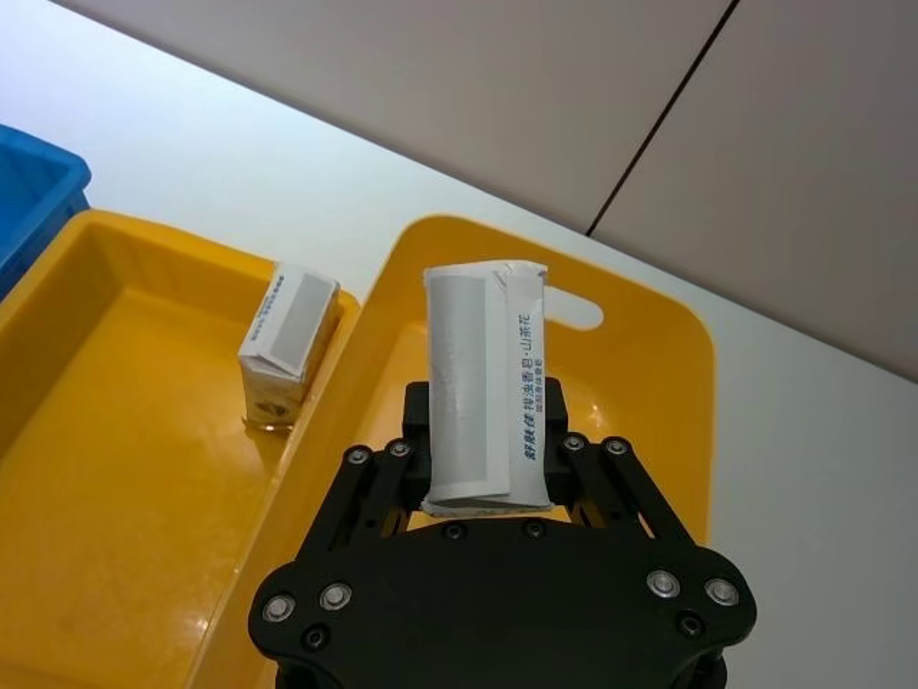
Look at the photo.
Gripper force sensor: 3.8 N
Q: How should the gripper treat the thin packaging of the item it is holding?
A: Grip it firmly enough not to drop it, but gently enough to avoid crushing or tearing the packaging.
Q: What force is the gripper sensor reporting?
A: 3.8 N
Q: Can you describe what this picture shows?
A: A black gripper holds a small white package with Chinese text above a yellow bin, while a similar package stands in a neighbouring yellow bin and a blue bin sits at the left.
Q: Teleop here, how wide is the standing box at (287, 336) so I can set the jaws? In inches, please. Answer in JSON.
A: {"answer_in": 1.5}
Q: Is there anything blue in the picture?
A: Yes, part of a blue bin is visible at the left edge.
